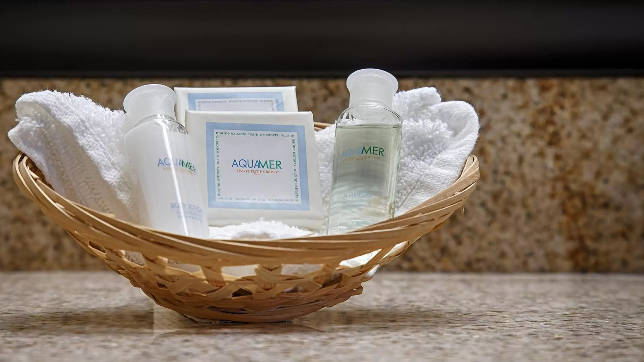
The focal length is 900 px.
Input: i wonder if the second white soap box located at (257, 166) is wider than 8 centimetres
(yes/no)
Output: No
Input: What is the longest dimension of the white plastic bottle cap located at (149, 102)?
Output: Approximately 2.4 centimetres
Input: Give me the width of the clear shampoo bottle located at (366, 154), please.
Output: Approximately 2.9 centimetres
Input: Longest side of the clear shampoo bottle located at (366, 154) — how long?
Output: Approximately 7.2 centimetres
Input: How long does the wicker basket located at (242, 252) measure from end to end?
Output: Approximately 17.7 centimetres
